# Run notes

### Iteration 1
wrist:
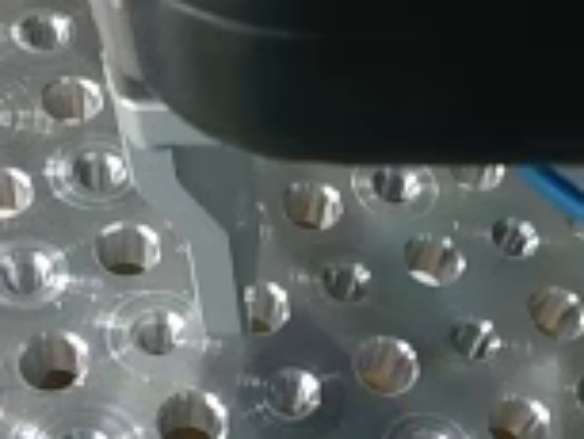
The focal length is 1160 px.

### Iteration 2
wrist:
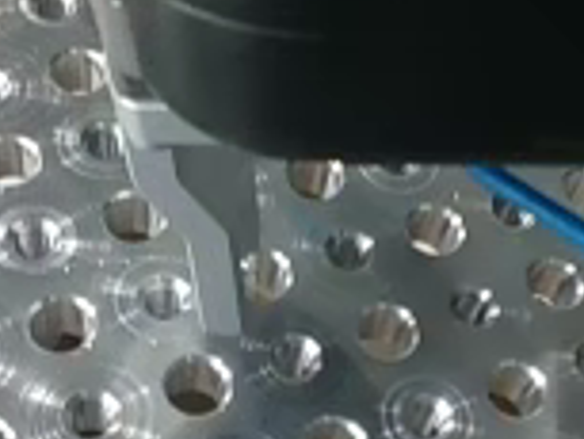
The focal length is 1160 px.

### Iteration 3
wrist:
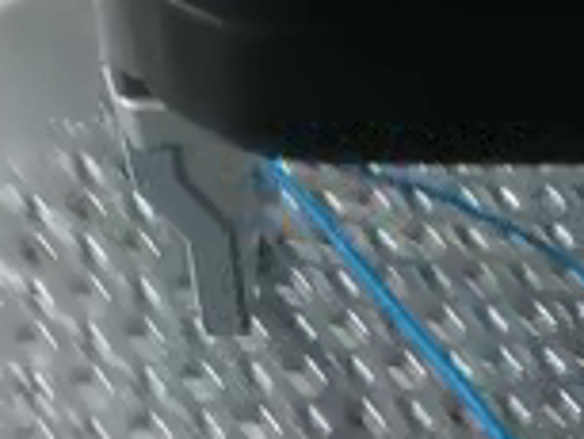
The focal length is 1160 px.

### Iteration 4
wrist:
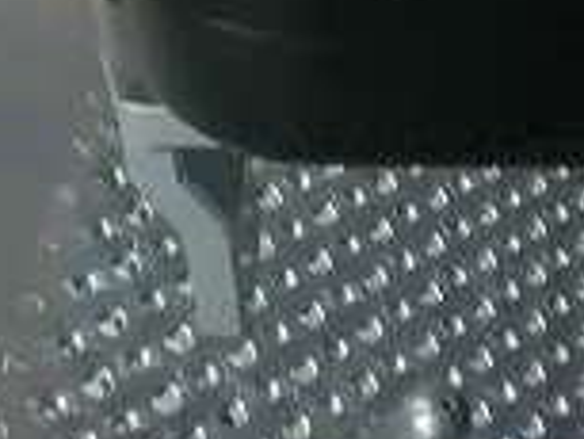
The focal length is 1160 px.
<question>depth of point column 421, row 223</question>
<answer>Looks like 40.2 cm.</answer>
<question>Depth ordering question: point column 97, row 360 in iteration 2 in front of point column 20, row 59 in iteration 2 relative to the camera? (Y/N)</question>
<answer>Y.</answer>
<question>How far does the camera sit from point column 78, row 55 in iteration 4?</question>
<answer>The camera is 38.9 cm from point column 78, row 55 in iteration 4.</answer>
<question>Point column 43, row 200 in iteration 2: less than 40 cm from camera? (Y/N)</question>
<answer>Y.</answer>
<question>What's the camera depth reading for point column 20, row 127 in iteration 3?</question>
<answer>Maybe 35.4 cm.</answer>
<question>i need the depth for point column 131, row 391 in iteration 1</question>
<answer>15.5 cm, roughly.</answer>
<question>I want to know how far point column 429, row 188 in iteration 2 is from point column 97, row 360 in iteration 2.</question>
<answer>approx 5.8 cm</answer>
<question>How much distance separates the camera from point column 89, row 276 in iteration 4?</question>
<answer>Estimated at 35.0 cm.</answer>
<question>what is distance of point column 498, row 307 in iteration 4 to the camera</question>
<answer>Maybe 39.4 cm.</answer>
